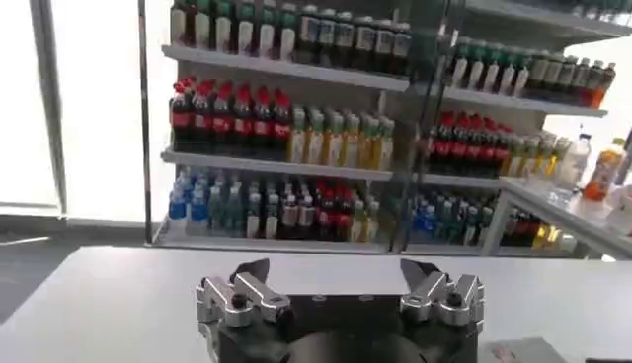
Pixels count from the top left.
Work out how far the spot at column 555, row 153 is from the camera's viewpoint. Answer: 1.480 metres
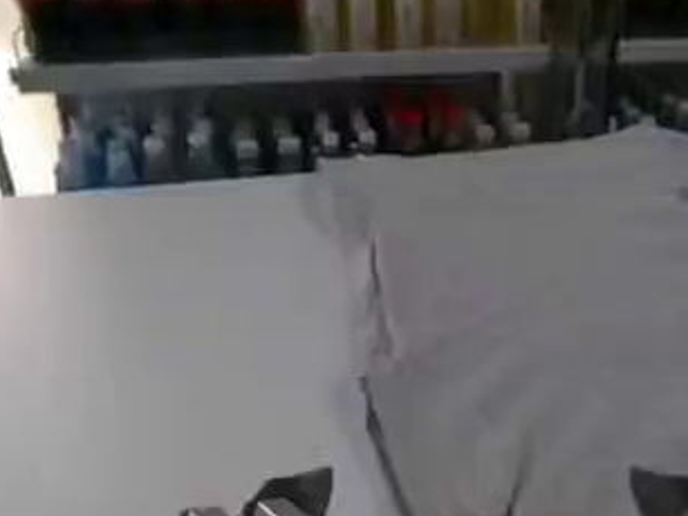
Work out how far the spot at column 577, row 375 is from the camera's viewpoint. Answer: 0.331 metres
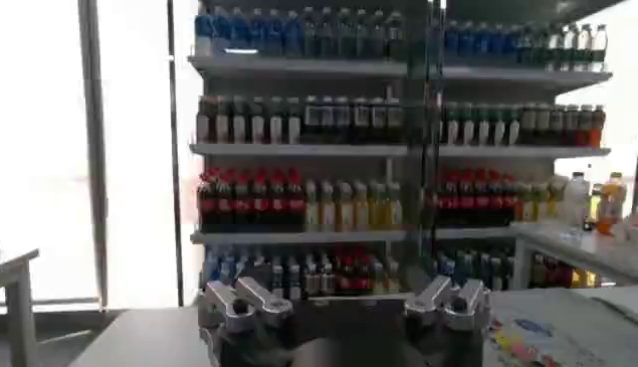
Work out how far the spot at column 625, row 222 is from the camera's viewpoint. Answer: 0.930 metres
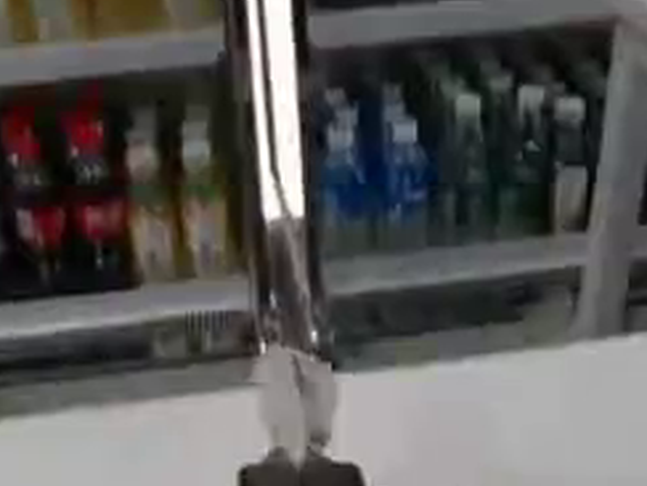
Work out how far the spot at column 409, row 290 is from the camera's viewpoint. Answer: 1.147 metres
